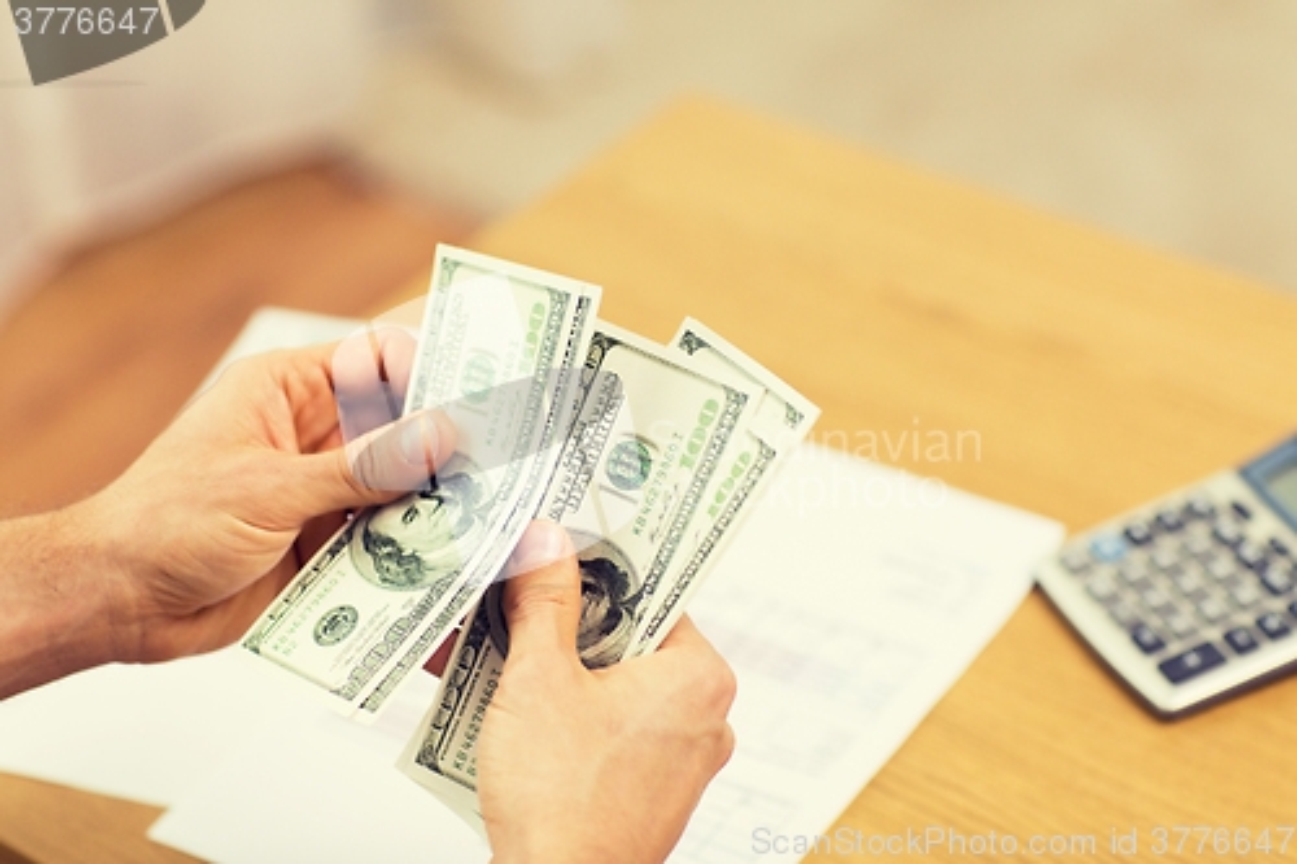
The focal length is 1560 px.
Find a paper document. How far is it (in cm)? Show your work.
Pixel: (844, 636)
Edge pixels: (704, 860), (942, 486)
Apparent span = √((942 − 704)² + (860 − 486)²) = 443 px
Real span ≈ 17.2 cm
Depth = focal length × real span / apparent span = 1560 × 17.2 / 443 = 60.6 cm
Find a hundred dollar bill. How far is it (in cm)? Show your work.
Pixel: (608, 528)
Edge pixels: (437, 792), (696, 367)
Apparent span = √((696 − 437)² + (792 − 367)²) = 498 px
Real span ≈ 16.7 cm
Depth = focal length × real span / apparent span = 1560 × 16.7 / 498 = 52.3 cm
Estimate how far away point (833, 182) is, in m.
0.80
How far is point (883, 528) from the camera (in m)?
0.64
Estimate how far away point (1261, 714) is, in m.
0.57
